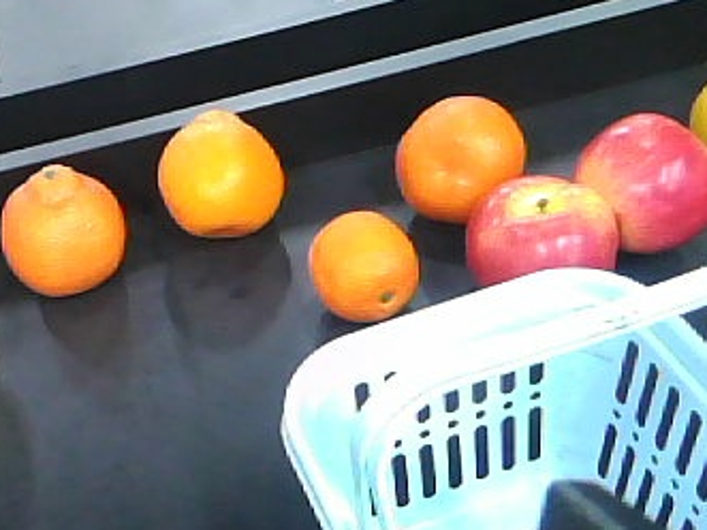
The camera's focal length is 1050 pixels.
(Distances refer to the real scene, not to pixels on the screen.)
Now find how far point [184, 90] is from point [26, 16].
about 290mm
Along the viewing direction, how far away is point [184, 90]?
about 906mm
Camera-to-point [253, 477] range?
about 647mm
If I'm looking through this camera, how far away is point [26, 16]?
about 1087mm
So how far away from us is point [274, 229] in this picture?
about 818mm
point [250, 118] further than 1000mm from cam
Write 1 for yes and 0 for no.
0
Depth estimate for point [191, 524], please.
about 624mm
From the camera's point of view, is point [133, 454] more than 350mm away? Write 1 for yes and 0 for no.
1
